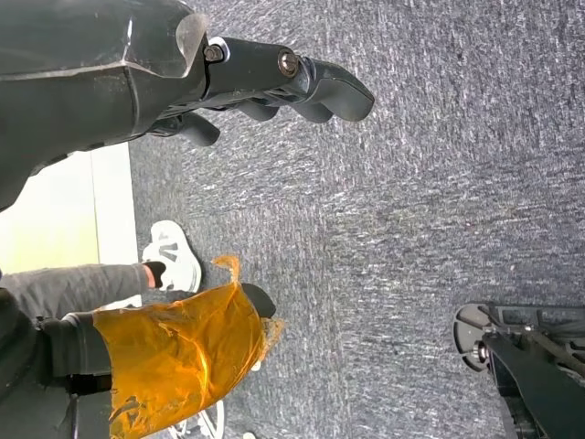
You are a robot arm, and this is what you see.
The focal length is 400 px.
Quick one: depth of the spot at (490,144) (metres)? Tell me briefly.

It's about 0.580m away.

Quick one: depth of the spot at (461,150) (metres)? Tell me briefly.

It's about 0.608m away.

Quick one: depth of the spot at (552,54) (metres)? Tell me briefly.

It's about 0.525m away.

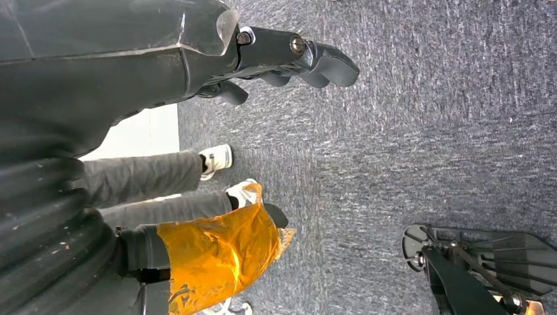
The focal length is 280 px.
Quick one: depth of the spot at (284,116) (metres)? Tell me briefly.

It's about 0.883m away.

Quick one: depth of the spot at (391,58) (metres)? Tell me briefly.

It's about 0.630m away.

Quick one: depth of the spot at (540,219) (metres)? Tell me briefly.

It's about 0.456m away.

